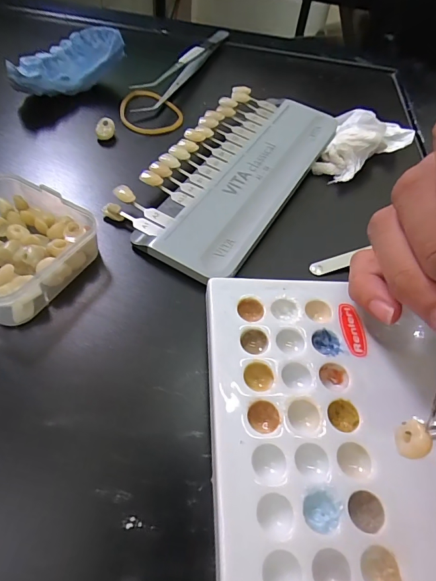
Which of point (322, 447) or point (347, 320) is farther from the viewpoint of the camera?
point (347, 320)

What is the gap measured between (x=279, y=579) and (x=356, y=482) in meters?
0.034

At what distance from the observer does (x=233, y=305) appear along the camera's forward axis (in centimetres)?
14.8

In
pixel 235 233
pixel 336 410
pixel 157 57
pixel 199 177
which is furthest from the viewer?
pixel 157 57

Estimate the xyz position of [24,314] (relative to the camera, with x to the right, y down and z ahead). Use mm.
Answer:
(-72, 9, 144)

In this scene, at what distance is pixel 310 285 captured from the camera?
157 mm

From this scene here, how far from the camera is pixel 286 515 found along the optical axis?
0.355ft

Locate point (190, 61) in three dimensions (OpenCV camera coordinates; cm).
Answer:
(-1.9, -15.6, 26.3)

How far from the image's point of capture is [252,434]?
0.119m

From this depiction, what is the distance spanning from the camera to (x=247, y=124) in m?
0.231

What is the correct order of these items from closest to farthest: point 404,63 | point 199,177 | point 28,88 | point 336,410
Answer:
point 336,410 < point 199,177 < point 28,88 < point 404,63

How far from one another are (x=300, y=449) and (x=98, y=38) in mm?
255

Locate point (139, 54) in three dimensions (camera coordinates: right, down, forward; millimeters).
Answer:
(-68, -204, 335)

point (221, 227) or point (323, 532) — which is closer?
point (323, 532)

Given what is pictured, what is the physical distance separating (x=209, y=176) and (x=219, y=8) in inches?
11.22

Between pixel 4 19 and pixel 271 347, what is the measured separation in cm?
38.2

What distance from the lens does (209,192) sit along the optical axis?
0.625 ft

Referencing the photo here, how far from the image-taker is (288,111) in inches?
9.43

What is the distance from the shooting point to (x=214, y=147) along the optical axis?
21.4 cm

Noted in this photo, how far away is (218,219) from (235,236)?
0.013 metres

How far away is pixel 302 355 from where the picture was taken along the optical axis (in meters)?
0.138

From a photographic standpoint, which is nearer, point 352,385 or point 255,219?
point 352,385
